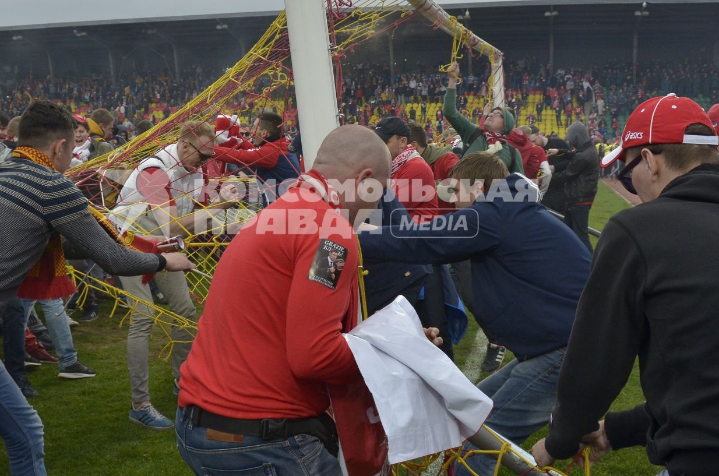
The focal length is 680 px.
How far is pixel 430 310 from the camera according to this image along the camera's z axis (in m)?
4.63

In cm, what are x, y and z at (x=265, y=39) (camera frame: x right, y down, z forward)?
(-72, -152, 511)

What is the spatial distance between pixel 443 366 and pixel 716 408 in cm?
64

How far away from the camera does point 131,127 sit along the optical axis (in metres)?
15.2

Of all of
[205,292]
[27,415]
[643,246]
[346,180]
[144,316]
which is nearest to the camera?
[643,246]

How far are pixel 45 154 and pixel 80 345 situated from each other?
4202 mm

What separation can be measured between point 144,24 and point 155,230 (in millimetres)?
24800

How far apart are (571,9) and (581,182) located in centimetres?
2270

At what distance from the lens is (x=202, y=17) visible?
25786mm

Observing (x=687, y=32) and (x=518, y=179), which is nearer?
(x=518, y=179)

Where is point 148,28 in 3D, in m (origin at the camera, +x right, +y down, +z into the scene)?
(-8.55, -8.52, 26.72)

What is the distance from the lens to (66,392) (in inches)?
208

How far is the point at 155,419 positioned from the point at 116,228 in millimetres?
1412

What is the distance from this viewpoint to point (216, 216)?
14.8ft

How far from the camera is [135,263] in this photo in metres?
2.78

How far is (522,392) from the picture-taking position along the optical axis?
3038mm

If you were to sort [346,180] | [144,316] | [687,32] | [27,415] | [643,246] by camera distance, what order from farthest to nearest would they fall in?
[687,32] > [144,316] > [27,415] > [346,180] > [643,246]

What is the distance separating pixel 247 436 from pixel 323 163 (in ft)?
2.67

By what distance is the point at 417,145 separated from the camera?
6.74 metres

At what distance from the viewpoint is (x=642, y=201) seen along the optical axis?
6.26ft

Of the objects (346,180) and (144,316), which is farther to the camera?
(144,316)

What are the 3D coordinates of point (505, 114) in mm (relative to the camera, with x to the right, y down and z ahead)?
(1580, -1351, 7468)

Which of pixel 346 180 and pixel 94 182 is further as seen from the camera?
pixel 94 182
